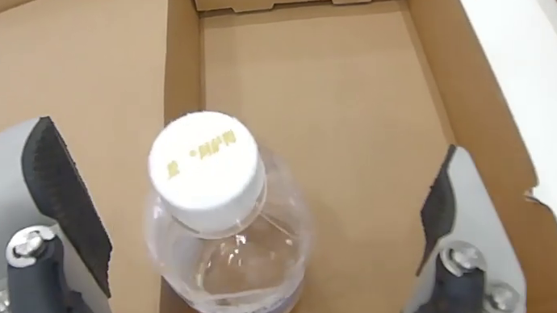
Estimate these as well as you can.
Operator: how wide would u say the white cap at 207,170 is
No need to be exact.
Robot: 3 centimetres
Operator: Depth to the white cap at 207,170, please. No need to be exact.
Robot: 10 centimetres
